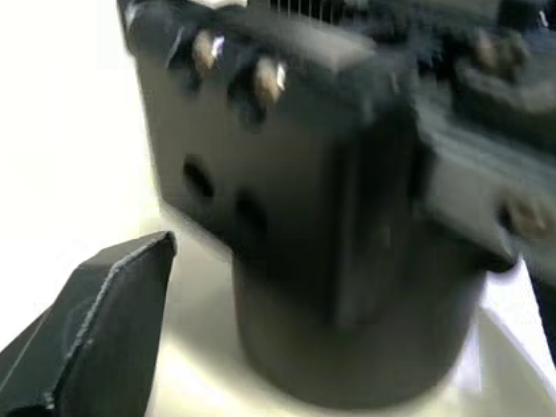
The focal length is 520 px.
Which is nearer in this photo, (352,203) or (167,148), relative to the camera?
(352,203)

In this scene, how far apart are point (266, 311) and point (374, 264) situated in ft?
0.089

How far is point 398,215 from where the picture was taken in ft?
0.210

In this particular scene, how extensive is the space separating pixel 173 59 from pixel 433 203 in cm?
4.0

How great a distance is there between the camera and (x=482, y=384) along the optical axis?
0.099 m

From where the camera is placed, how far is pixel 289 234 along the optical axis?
7.1cm

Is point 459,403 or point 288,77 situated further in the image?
point 459,403

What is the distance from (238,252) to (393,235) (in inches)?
1.07

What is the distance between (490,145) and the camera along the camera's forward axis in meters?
0.061

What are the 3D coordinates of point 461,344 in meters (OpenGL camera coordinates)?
(0.034, -0.025, -0.096)

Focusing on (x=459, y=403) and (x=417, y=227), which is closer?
(x=417, y=227)

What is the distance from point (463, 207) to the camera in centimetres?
6.4

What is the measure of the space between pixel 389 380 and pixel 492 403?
0.074ft

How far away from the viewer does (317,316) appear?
0.247 feet

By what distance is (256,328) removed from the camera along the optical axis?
9.4 centimetres

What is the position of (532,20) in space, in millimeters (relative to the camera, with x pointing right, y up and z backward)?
(37, 27, -74)

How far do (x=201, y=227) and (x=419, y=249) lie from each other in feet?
0.116

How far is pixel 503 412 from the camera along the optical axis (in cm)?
9.4

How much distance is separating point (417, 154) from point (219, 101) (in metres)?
0.026

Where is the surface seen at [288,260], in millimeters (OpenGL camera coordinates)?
(1, -7, -74)

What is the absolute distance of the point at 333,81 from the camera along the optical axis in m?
0.060
